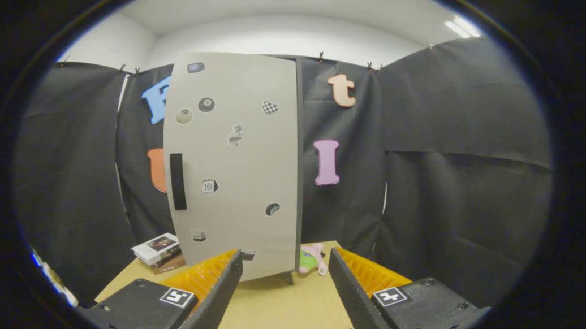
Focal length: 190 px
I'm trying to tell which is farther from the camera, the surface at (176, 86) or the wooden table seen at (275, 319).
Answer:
wooden table seen at (275, 319)
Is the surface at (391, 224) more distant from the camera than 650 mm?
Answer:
yes
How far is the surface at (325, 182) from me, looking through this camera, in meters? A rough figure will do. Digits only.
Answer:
1.04
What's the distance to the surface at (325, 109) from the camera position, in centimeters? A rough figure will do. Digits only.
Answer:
101
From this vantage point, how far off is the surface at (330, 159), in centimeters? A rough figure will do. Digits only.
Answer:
103
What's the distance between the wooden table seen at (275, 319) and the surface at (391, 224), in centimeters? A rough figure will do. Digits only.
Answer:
96
